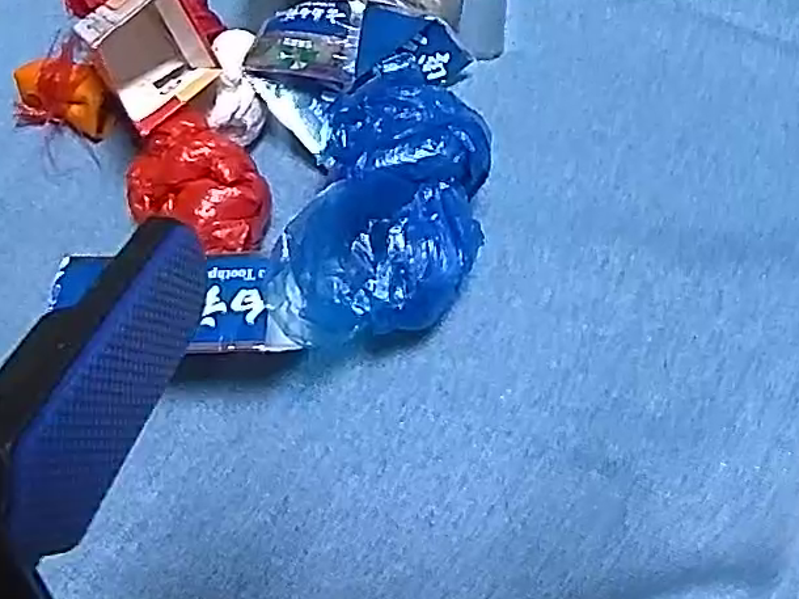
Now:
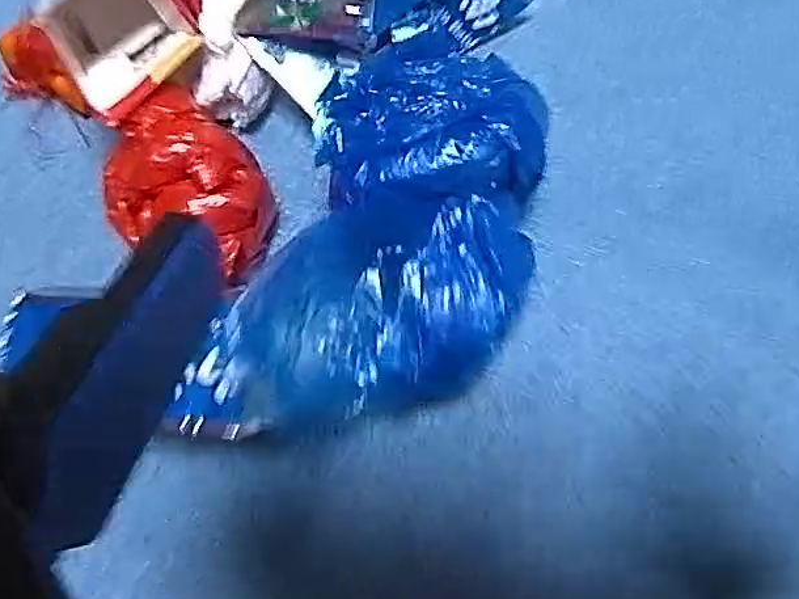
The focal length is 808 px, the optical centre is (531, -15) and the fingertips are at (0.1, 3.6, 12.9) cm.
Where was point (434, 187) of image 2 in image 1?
[414, 173]
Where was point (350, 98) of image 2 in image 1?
[350, 112]
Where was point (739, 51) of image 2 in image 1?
[633, 103]
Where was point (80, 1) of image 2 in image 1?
[114, 37]
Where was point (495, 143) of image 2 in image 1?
[458, 145]
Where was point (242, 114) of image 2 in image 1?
[244, 136]
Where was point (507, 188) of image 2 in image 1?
[462, 182]
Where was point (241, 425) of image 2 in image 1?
[264, 344]
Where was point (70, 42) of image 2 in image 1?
[97, 72]
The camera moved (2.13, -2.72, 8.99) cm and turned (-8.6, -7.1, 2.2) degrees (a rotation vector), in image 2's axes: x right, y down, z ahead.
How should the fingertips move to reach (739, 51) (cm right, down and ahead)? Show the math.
Same point in image 1: (633, 103)
Lens distortion: small
Corrected for the turn = (633, 103) rotated by (8.6, 7.1, -2.2) degrees = (738, -24)
Parallax in y = -24 - 51 = -75 px
Pixels from centre = -24 - (-15) = -9 px
Depth = (focal length · move down - pixels from centre · move ahead) / parallax = (808 · (-2.72) - (-9) · 8.99) / (-75) = (-2197.76 - (-80.91)) / (-75) = -2116.85 / (-75) = 28.2 cm
Right of the camera ≈ 7.5 cm
Down from the camera ≈ 2.4 cm
From the fingertips = (right, down, depth) - fingertips = (7.5, 2.4, 28.2) - (0.1, 3.6, 12.9) = (7.4, -1.2, 15.3) cm
Between the fingers? no
